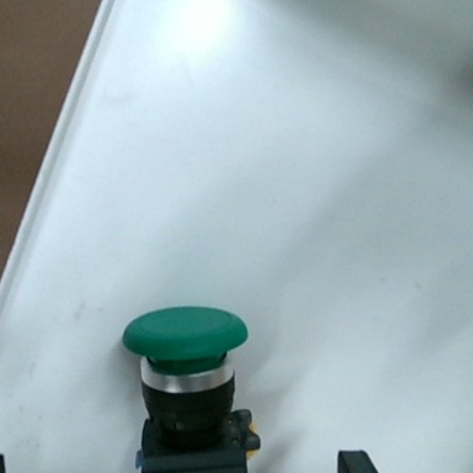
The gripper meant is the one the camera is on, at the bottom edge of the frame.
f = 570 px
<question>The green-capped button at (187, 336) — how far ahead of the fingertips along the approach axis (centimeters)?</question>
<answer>3.3 centimeters.</answer>
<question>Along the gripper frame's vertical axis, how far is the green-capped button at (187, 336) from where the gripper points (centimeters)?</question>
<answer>2.9 centimeters up.</answer>
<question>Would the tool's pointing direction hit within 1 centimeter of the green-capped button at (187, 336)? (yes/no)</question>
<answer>No.</answer>
